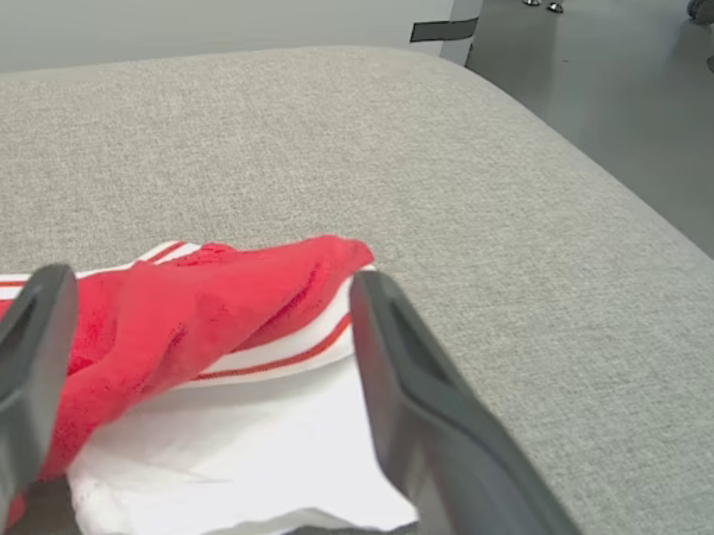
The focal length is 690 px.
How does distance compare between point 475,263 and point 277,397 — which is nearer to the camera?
point 277,397

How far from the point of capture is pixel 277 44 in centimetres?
58.2

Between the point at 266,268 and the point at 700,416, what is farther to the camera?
the point at 700,416

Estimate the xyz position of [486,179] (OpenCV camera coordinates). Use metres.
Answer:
(0.059, -0.042, 0.344)

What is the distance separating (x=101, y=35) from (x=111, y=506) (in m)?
0.446

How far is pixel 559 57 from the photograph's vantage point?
143.5 cm

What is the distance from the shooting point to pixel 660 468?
24.0cm

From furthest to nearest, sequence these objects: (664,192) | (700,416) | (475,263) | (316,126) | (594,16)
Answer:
(594,16)
(664,192)
(316,126)
(475,263)
(700,416)

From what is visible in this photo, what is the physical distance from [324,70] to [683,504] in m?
0.280

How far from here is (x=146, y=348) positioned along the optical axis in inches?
7.14

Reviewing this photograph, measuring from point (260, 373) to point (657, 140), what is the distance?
44.60 inches

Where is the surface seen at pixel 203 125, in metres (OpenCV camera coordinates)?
(-0.076, -0.071, 0.333)

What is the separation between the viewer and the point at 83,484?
179mm

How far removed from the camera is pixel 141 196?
278 mm

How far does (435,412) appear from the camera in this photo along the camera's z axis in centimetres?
8.4

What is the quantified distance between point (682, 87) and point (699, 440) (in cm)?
127.5

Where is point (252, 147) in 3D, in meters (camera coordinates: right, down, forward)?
(-0.049, -0.057, 0.323)

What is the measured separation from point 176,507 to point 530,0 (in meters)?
1.603

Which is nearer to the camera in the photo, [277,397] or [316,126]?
[277,397]

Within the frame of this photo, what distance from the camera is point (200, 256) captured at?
251mm

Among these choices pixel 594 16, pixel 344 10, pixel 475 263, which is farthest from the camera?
pixel 594 16

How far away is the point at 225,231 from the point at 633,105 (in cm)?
118.7

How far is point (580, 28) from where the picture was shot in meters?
1.555
